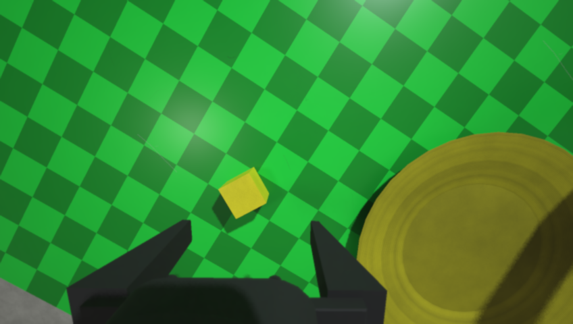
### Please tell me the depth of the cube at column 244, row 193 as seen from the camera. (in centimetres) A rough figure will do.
23 cm

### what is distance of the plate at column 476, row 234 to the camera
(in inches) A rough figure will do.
10 in

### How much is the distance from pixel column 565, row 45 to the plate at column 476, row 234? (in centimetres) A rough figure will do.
21 cm

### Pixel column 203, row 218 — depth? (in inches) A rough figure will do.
11 in

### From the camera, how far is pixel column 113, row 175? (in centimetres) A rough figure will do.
26 cm

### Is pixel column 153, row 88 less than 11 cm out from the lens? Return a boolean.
false

